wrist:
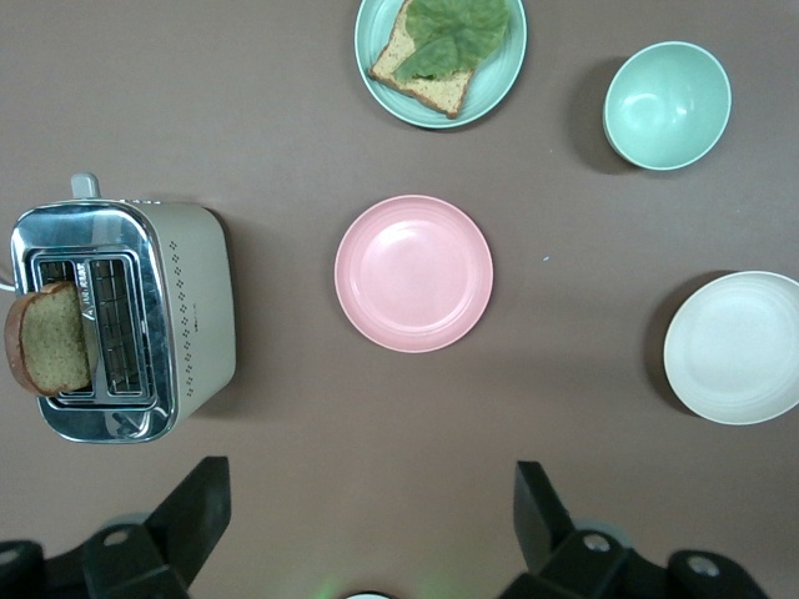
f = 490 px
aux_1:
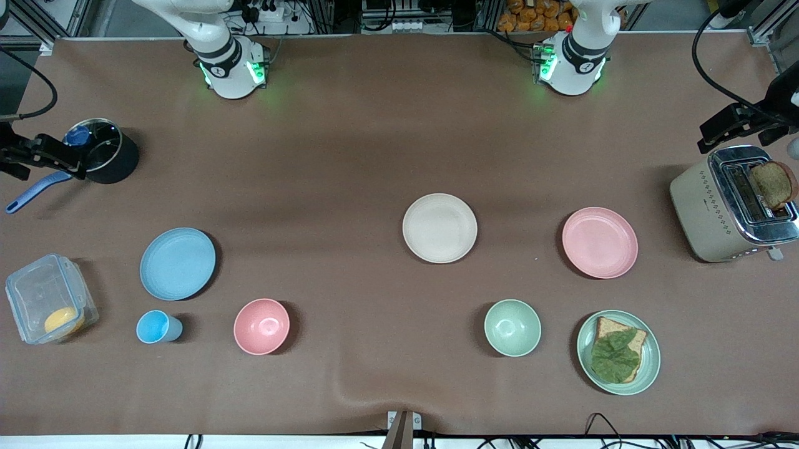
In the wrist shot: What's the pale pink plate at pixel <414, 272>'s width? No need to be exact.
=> approx. 20 cm
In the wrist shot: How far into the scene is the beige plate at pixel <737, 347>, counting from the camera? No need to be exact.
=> approx. 60 cm
